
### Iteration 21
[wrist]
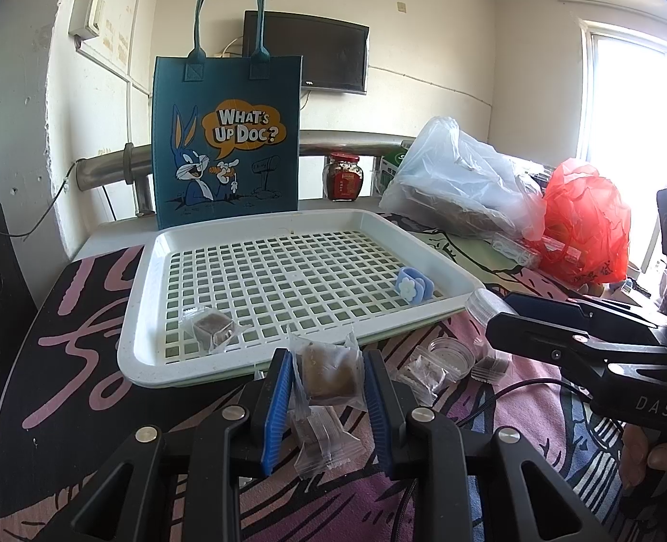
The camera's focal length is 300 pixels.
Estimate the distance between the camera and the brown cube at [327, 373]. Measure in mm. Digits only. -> 114

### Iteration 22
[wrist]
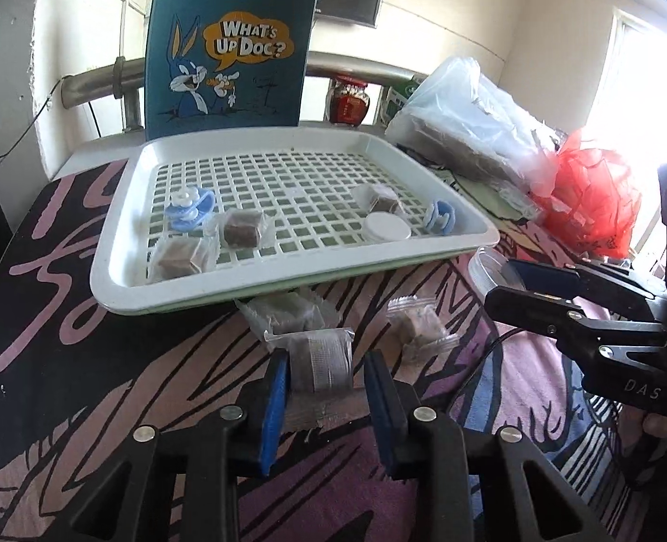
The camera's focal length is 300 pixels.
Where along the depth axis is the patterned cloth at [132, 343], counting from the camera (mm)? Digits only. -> 137

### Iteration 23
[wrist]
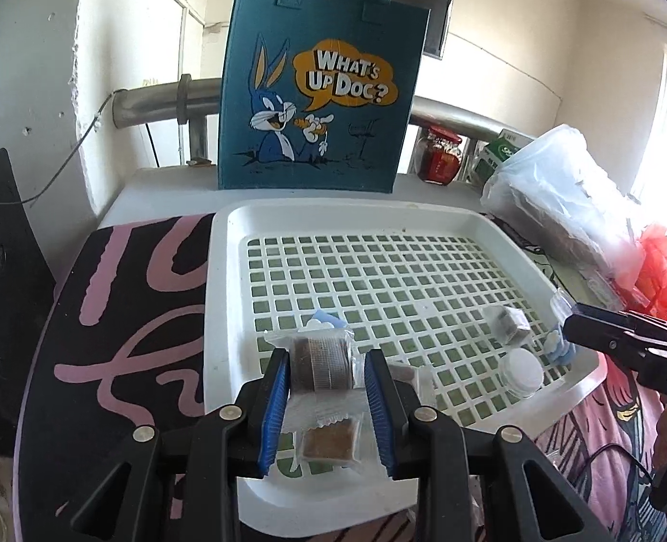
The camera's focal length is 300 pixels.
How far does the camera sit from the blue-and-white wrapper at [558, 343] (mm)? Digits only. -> 195
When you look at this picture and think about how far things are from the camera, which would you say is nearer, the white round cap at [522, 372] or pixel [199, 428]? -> pixel [199, 428]
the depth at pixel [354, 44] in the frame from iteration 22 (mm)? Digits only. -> 1352

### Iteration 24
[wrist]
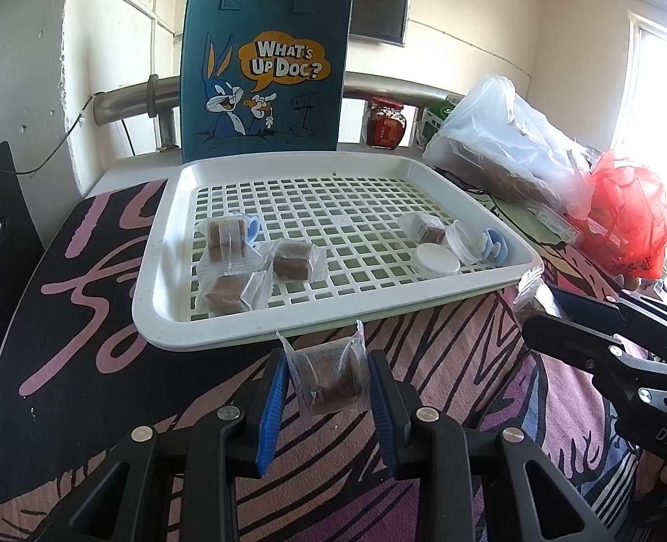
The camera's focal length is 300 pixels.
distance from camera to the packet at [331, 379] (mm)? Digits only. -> 106

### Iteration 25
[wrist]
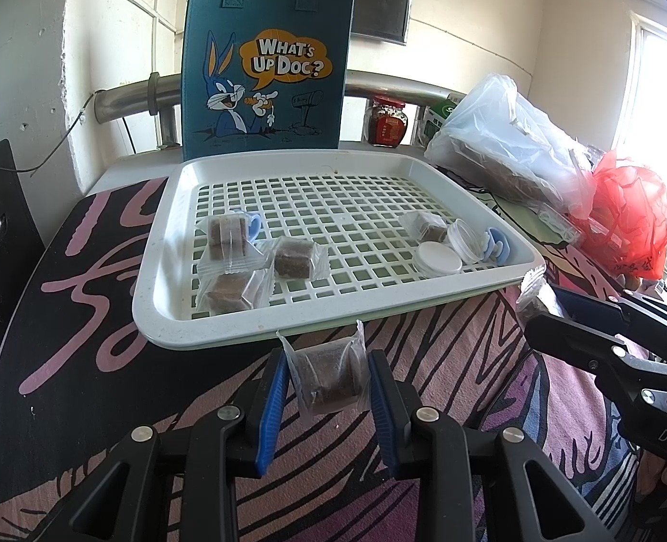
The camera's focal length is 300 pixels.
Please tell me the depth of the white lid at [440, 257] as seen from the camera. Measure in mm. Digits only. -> 217
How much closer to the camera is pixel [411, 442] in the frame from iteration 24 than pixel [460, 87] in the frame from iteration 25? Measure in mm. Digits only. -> 1561
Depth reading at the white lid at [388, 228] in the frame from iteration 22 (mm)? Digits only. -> 225
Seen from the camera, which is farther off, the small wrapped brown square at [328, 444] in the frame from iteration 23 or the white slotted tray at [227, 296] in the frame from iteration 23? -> white slotted tray
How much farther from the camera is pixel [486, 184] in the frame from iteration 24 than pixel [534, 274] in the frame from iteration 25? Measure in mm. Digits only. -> 300
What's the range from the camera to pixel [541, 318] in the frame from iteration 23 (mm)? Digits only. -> 243
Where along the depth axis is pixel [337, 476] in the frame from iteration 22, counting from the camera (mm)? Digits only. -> 112
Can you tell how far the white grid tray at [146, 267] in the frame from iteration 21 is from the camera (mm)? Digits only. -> 247
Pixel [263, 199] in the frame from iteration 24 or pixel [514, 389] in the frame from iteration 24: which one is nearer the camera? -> pixel [514, 389] in the frame from iteration 24
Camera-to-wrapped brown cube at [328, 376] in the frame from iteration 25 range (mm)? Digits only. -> 106
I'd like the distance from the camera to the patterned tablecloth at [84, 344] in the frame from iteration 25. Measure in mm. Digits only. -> 137
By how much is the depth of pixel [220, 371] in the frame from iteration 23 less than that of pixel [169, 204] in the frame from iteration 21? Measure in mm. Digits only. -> 299
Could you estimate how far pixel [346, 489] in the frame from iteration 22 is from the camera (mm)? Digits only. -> 107
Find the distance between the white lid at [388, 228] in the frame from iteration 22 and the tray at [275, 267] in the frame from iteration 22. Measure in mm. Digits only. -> 109
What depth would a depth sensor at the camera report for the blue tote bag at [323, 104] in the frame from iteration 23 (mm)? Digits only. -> 344
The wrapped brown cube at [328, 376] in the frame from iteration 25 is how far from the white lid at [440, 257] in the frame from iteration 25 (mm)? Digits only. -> 148
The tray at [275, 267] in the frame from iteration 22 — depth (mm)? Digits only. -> 150
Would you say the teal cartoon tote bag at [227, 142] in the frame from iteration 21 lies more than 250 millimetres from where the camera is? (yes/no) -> Yes
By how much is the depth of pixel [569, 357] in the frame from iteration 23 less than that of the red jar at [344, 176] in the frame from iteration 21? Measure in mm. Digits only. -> 401
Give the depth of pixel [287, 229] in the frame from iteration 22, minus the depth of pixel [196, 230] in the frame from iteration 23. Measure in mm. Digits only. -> -43
